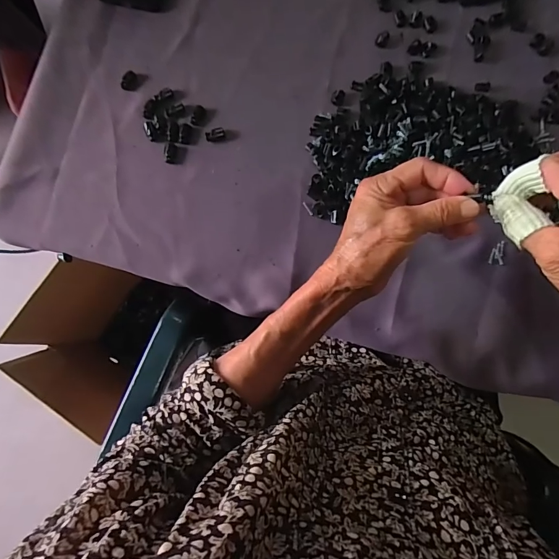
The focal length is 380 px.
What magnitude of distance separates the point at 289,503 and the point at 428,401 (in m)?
0.189

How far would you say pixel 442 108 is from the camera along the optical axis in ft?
1.285

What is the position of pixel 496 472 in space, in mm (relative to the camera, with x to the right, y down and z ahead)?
(213, 190, 375)

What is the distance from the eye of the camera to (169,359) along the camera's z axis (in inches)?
16.22

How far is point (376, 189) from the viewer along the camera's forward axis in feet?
0.918

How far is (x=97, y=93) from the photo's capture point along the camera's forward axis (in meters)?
0.426

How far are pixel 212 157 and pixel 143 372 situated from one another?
0.790 feet

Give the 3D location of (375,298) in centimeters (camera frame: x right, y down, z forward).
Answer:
(9.9, 2.0, 39.3)

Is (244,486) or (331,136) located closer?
(244,486)

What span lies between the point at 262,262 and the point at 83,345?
574mm

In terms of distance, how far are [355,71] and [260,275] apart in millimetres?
246

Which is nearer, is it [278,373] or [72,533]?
[72,533]

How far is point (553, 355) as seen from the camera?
1.233ft

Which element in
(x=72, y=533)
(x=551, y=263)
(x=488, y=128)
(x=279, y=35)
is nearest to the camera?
(x=72, y=533)

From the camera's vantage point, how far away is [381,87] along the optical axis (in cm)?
40.5

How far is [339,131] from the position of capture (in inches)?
15.60

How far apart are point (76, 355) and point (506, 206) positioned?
79.5 cm

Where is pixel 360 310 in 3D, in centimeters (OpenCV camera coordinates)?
(8.4, 3.2, 39.5)

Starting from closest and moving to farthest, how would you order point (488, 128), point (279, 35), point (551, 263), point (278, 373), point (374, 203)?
point (551, 263) → point (374, 203) → point (278, 373) → point (488, 128) → point (279, 35)

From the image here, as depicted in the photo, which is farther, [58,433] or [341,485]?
[58,433]

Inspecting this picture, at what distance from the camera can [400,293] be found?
39.0 cm

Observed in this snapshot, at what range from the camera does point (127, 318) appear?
0.891 meters

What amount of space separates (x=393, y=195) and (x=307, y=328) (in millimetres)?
117
